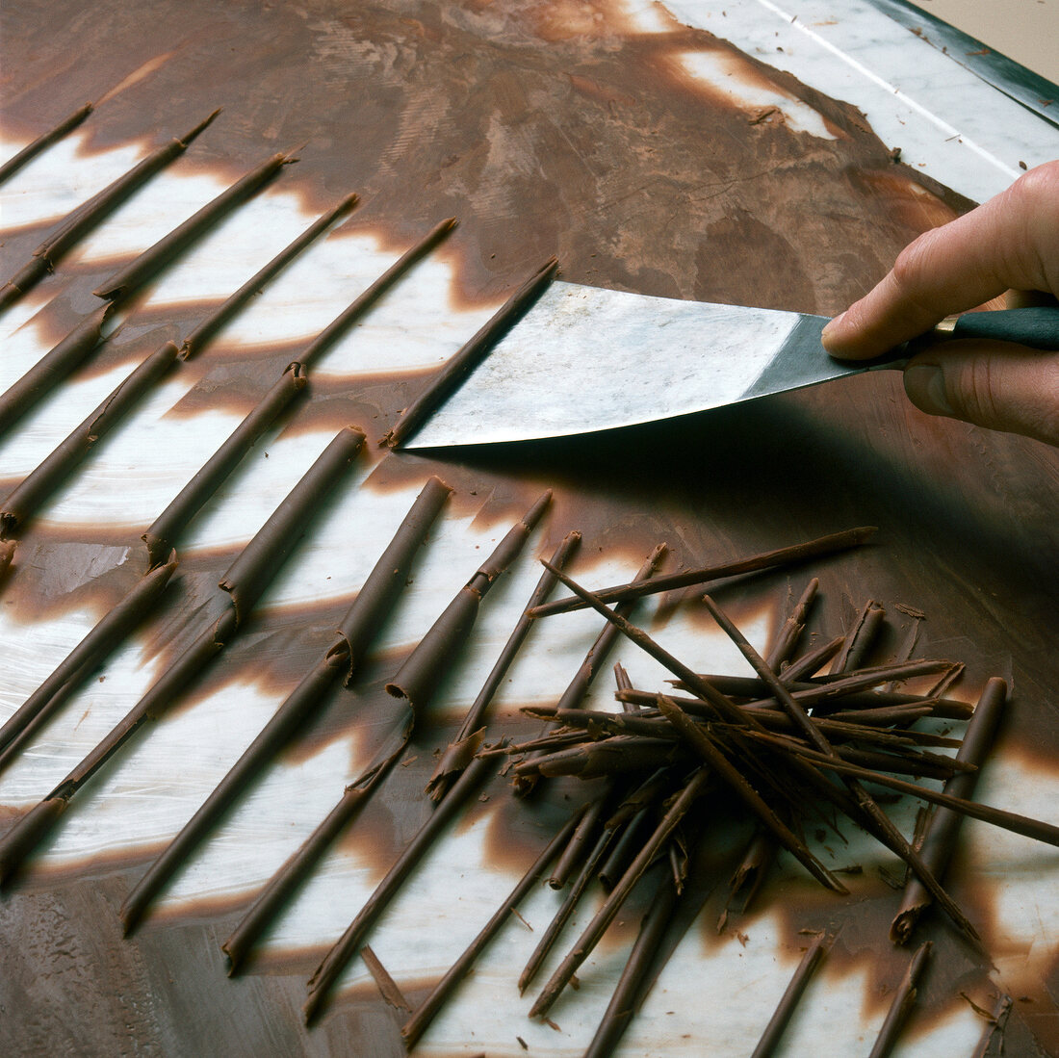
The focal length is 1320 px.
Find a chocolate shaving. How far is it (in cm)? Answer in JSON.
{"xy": [718, 570], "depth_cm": 34.1}
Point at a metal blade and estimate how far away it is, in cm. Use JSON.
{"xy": [627, 364], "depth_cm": 38.0}
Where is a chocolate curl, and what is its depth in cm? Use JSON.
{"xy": [845, 776], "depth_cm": 30.3}
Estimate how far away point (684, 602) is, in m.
0.34
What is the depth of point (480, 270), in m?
0.43
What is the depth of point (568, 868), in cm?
30.0
